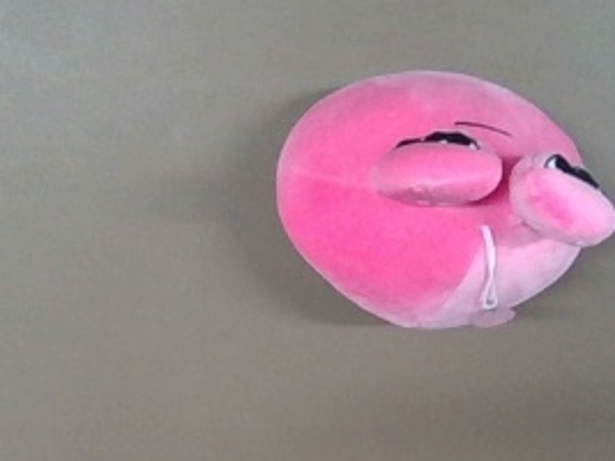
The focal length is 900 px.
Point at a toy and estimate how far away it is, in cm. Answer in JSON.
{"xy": [434, 201], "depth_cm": 45.1}
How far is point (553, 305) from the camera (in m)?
0.62
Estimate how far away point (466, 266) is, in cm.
49.2
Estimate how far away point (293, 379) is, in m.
0.65
